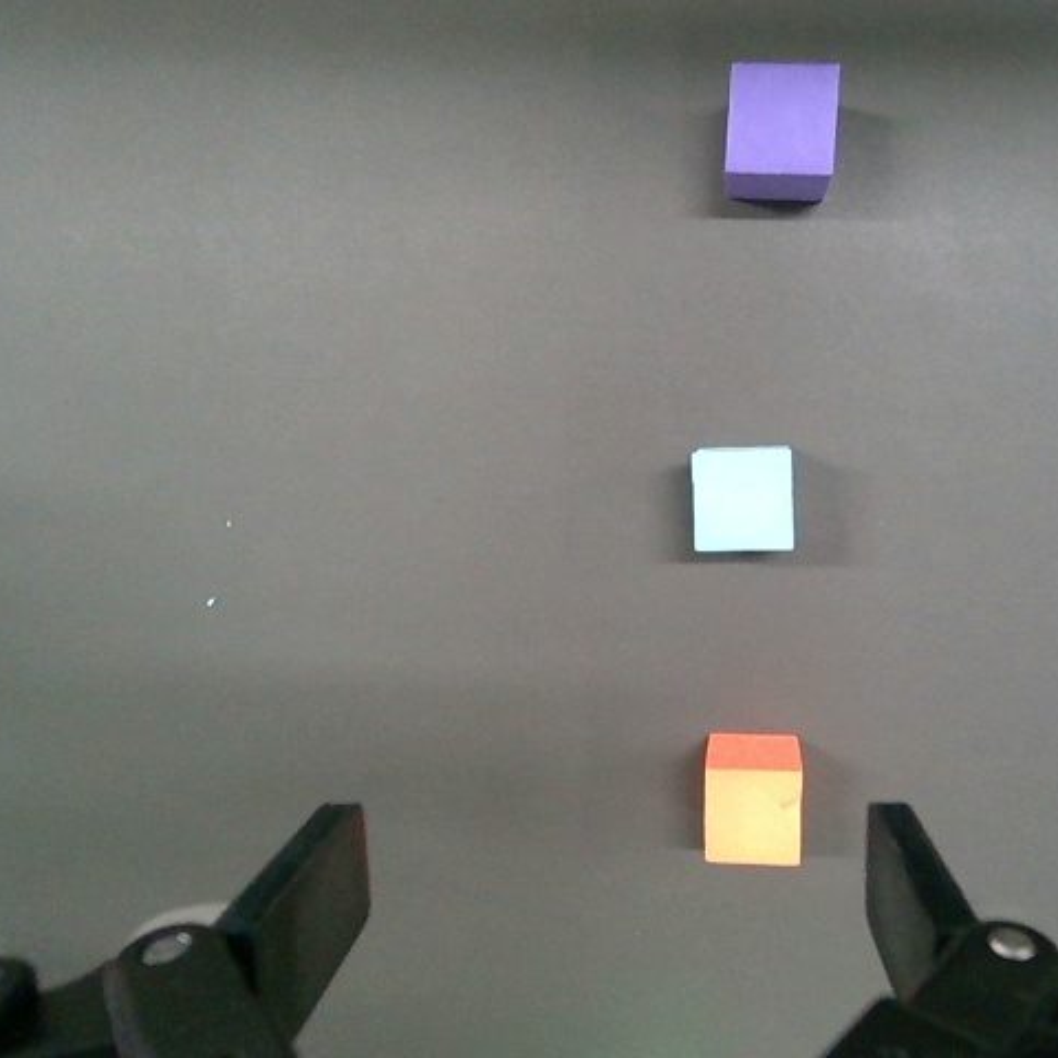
More than 4 cm wide: is that true of the orange block seen at column 752, row 799?
=> yes
Looking at the blue block seen at column 743, row 497, how wide is it? Tell me briefly.
=> About 6.0 cm, judging by the image.
Determine whether the purple block seen at column 783, row 131 is narrower than 8 cm.
=> yes
What is the distance between the camera and the blue block seen at column 743, row 497? Answer in a sentence.
=> The camera is 52.2 cm from the blue block seen at column 743, row 497.
Could you estimate how far the orange block seen at column 752, row 799 is from the camera? Answer in a sentence.
=> It's 52.7 cm away.
